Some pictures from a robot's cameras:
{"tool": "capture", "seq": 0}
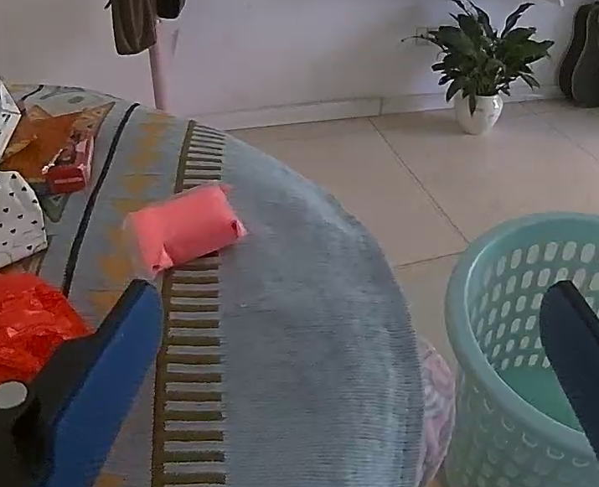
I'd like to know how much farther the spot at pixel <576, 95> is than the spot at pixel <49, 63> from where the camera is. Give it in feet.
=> 1.5
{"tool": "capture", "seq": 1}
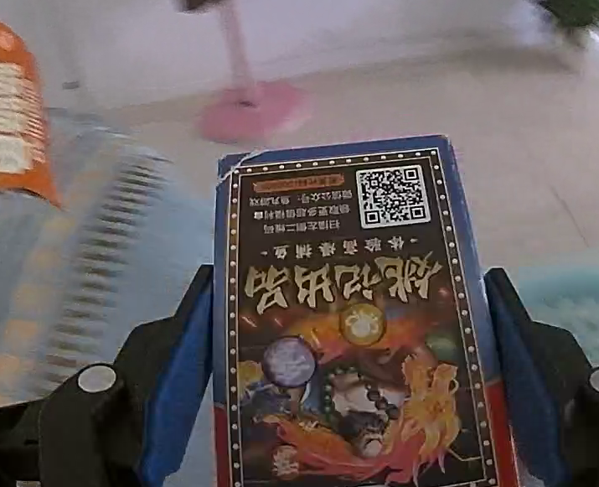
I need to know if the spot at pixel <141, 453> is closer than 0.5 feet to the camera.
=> yes
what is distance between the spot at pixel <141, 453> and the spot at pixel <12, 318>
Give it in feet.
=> 0.8
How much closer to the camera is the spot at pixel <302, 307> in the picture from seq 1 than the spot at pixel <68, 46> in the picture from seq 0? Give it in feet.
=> 5.0
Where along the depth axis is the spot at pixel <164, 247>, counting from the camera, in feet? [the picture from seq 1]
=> 1.0
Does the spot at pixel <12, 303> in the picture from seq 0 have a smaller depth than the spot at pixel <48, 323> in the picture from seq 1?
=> yes
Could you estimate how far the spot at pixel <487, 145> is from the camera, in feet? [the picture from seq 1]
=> 4.7
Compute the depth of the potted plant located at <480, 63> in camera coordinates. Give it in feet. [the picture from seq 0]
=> 5.6
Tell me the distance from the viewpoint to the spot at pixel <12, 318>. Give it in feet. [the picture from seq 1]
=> 0.9
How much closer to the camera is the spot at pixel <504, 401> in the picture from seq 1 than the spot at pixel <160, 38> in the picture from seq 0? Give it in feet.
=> 5.3
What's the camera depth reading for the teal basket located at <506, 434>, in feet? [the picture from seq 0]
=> 1.0
